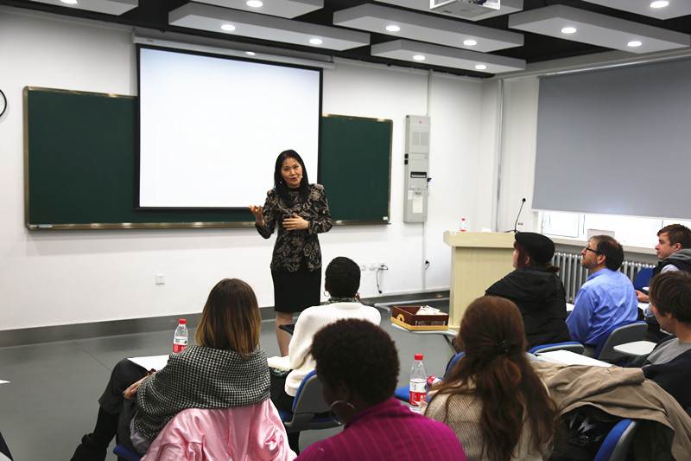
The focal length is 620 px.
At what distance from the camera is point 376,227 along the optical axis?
7.81 m

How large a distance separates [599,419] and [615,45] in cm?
518

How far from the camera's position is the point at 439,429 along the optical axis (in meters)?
1.50

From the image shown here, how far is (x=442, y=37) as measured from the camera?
20.5ft

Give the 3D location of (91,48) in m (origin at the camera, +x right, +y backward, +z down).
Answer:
(-2.40, -5.84, -1.72)

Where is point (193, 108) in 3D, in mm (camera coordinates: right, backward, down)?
(-1560, -6363, -1253)

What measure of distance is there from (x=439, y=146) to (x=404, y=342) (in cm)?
313

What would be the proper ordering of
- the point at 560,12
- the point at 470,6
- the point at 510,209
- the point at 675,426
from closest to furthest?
the point at 675,426
the point at 470,6
the point at 560,12
the point at 510,209

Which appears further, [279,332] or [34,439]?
[279,332]

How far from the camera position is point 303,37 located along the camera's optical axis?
20.4 ft

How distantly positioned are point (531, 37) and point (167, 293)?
5.18 m

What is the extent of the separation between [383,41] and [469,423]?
6.07 meters

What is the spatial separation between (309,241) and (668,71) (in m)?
4.55

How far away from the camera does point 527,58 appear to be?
8.01m

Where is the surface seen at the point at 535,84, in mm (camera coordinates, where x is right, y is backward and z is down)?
(2493, -8094, -1910)

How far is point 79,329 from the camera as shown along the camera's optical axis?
595 cm

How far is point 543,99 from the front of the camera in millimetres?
7973

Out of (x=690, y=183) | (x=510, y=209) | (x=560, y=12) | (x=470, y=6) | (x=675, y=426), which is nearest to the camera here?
(x=675, y=426)

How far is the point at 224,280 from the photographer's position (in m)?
2.43

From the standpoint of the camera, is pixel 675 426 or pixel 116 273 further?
pixel 116 273

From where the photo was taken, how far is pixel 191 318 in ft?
21.6

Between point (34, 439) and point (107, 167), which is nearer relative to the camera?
point (34, 439)

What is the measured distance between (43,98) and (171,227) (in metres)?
1.67
